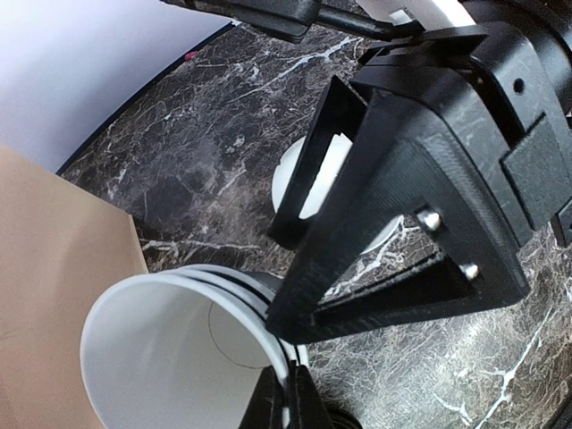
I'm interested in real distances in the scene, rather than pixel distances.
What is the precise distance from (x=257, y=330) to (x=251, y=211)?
0.245 metres

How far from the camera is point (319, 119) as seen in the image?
0.125m

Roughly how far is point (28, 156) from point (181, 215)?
0.858ft

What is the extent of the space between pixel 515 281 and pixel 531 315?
1.060 feet

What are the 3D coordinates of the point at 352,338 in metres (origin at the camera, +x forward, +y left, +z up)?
(0.281, -0.073, -0.121)

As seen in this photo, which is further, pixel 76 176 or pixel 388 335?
pixel 76 176

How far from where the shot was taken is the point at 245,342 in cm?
17.1

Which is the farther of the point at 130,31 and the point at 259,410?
the point at 130,31

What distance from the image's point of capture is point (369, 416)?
257mm

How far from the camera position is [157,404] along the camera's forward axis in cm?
11.6

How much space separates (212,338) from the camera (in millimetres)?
171

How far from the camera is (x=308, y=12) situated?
68mm

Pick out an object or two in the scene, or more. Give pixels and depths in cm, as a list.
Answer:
- top cup (161, 357): 13.3 cm

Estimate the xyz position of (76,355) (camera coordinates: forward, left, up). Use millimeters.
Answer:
(151, 127, -88)

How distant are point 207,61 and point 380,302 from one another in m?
0.411

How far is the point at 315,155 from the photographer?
132 mm

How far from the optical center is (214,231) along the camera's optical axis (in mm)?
325

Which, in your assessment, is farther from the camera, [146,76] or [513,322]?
[146,76]
